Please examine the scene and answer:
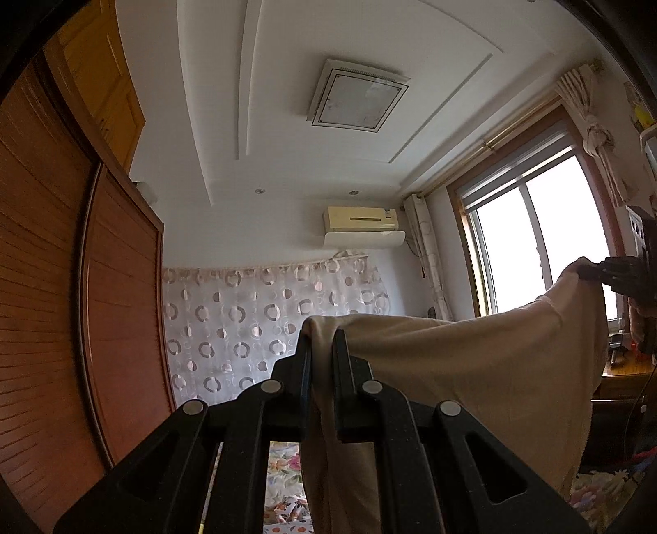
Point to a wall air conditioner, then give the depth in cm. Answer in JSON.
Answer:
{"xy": [361, 217], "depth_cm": 240.9}

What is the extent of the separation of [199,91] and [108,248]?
925 mm

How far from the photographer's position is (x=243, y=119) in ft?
4.076

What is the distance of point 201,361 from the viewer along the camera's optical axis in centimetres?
190.3

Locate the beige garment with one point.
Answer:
(472,369)

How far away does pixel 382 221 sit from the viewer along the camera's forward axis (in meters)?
2.461

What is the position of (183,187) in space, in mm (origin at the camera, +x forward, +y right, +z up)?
(1764, -1128, 724)

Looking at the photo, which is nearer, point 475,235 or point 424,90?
point 424,90

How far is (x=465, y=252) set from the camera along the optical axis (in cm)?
204.6

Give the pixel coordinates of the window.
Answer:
(546, 234)

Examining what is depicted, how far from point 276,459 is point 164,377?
0.749 m

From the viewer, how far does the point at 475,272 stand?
1.963 metres

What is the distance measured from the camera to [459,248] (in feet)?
6.918

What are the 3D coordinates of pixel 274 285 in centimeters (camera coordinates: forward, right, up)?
(221.0, -42.1, -8.3)

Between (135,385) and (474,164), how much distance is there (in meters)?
2.729

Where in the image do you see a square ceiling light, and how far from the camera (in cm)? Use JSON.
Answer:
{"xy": [359, 96], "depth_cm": 111.2}

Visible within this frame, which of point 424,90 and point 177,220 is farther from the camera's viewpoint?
point 177,220

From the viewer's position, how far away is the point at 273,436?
0.067 meters

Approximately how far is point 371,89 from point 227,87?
2.477ft

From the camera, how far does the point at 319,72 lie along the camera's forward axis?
990mm

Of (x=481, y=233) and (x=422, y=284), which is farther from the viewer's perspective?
(x=422, y=284)
